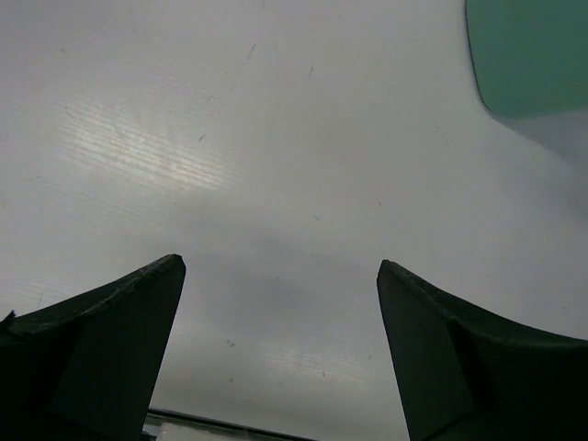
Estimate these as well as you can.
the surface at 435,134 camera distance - 41.9cm
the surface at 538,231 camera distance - 47.0cm
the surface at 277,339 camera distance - 39.0cm
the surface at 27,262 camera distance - 32.4cm
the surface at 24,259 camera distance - 32.4cm
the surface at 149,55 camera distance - 33.7cm
